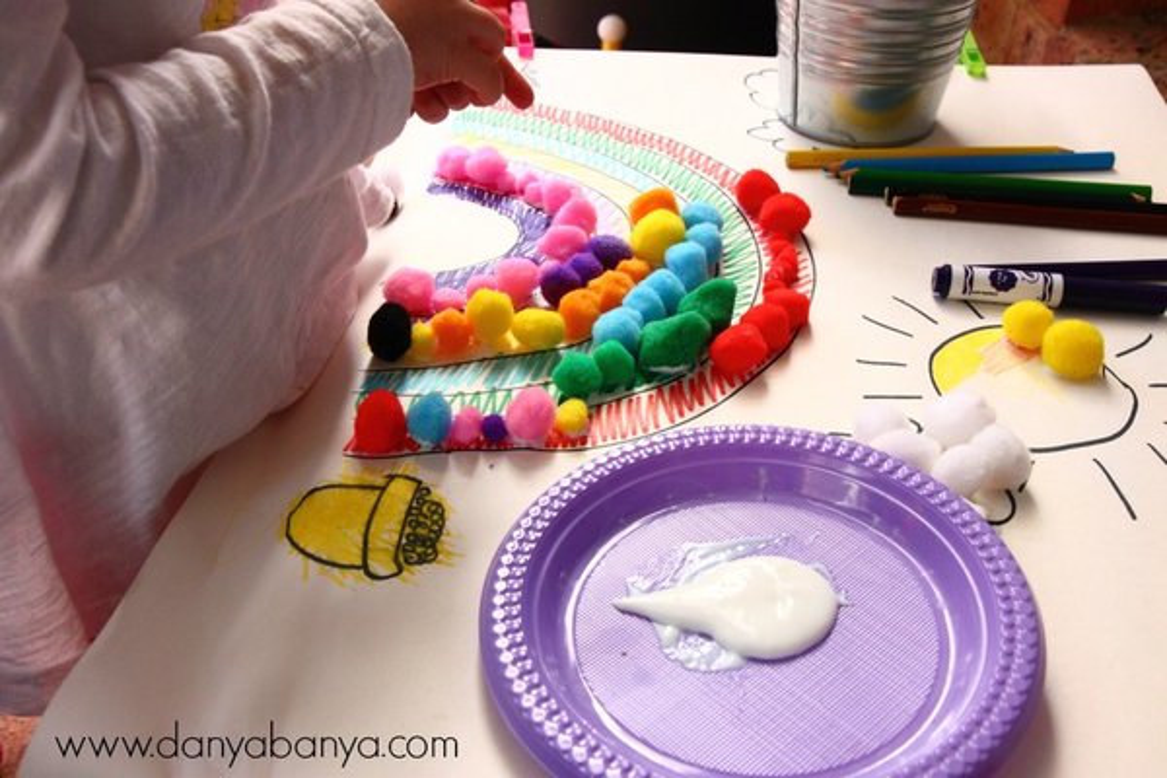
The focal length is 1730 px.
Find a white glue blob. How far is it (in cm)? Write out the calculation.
Location: (747, 607)
Edges: (613, 603), (837, 607)
Size in the image = √((837 − 613)² + (607 − 603)²) = 224 px
Real size ≈ 6.9 cm
Distance from the camera = focal length × real size / size in the image = 1730 × 6.9 / 224 = 53.3 cm
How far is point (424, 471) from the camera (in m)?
0.606
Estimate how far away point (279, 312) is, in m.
0.652
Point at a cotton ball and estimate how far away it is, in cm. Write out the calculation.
Location: (909, 446)
Edges: (872, 438), (938, 456)
Size in the image = √((938 − 872)² + (456 − 438)²) = 68 px
Real size ≈ 2.3 cm
Distance from the camera = focal length × real size / size in the image = 1730 × 2.3 / 68 = 58.5 cm
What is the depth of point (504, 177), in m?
0.776
